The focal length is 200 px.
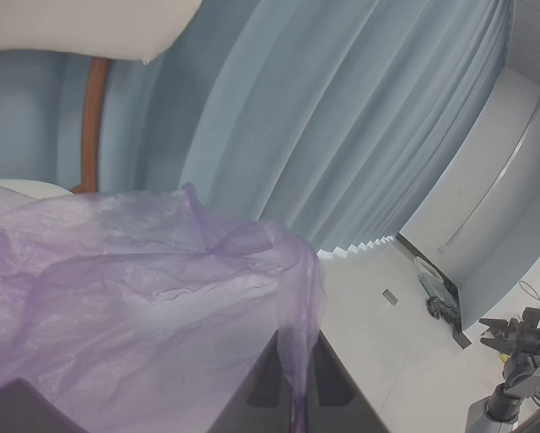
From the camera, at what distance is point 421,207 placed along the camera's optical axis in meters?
2.015

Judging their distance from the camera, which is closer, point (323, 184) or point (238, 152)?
point (238, 152)

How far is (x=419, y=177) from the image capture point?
132.3 cm

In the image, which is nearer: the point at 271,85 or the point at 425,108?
the point at 271,85

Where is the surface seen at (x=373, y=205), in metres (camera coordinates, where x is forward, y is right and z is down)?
(1.127, 0.626, -0.068)

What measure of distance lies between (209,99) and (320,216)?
61.6cm

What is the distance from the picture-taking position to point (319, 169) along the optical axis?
0.586 metres

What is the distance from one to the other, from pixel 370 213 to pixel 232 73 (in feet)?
3.772

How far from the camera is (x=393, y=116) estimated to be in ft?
1.982

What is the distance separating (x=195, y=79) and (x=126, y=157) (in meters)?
0.178

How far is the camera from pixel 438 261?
190.4 centimetres

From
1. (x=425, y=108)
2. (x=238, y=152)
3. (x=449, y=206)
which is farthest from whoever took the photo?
(x=449, y=206)

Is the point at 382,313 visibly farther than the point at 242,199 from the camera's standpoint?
Yes

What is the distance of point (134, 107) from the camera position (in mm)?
268

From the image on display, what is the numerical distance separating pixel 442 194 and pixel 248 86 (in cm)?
255.6

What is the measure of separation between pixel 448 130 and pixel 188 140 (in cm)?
169.5

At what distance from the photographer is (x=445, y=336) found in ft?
3.259

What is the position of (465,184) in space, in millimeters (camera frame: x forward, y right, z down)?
(1700, 2266, -405)

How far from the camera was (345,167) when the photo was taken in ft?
2.324

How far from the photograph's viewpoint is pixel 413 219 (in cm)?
207.2

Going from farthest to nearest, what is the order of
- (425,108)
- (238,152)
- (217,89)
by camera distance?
(425,108) > (238,152) > (217,89)

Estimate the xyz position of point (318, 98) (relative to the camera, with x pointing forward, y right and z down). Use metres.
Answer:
(0.396, 0.100, -0.259)

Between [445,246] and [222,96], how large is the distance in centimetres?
271.6
